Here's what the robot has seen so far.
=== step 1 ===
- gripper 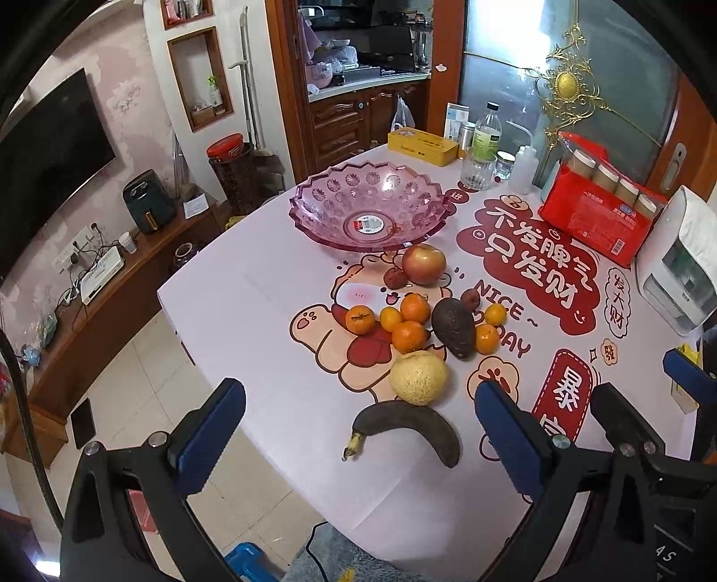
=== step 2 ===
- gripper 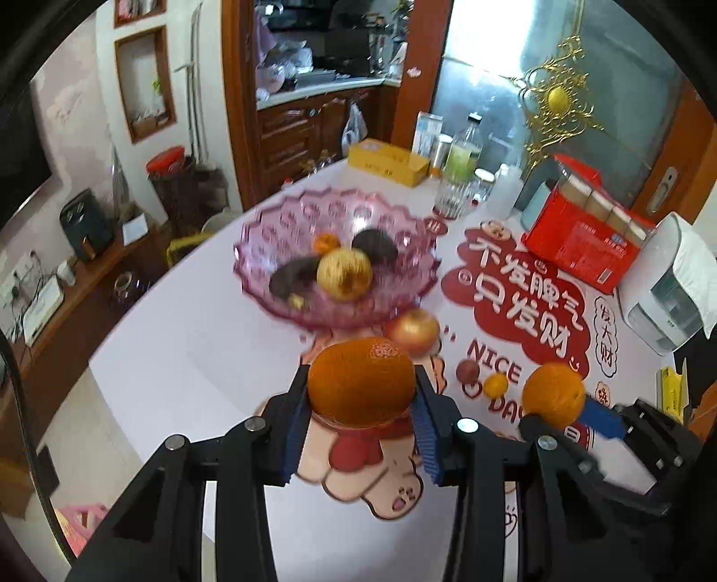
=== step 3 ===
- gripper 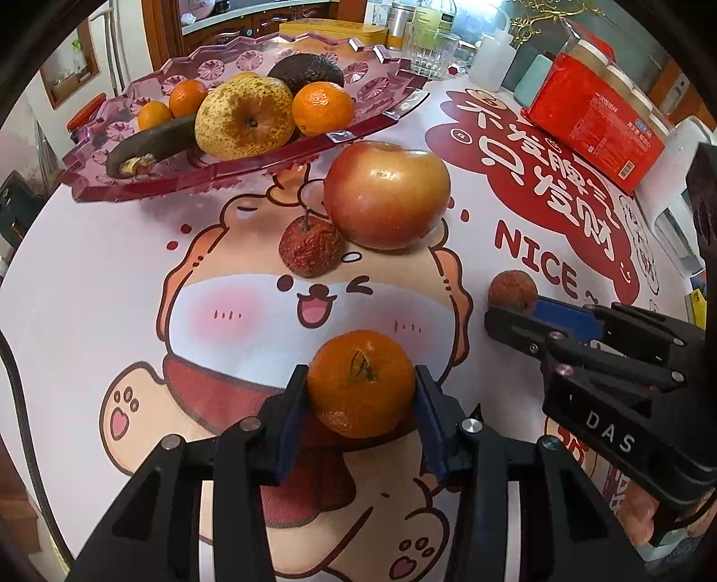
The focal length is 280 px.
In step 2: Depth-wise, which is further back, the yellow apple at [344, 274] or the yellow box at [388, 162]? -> the yellow box
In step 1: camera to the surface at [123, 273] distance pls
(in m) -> The depth is 1.01 m.
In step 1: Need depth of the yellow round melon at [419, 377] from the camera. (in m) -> Close to 0.27 m.
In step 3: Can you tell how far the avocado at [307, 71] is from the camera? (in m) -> Maybe 0.14 m.
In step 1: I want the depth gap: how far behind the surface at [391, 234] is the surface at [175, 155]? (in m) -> Around 0.68 m deeper.
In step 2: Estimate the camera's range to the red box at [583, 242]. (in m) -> Looks like 0.41 m.
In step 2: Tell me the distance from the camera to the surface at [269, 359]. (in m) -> 0.32 m.
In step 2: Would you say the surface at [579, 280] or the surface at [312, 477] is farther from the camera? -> The farther one is the surface at [579, 280].
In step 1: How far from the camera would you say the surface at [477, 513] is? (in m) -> That's 0.23 m.
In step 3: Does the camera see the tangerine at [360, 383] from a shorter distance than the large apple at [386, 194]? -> yes
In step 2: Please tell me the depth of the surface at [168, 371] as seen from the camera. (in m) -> That's 0.29 m.
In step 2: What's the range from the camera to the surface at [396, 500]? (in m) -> Around 0.24 m.
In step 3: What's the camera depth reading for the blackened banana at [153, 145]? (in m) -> Roughly 0.12 m from the viewpoint.
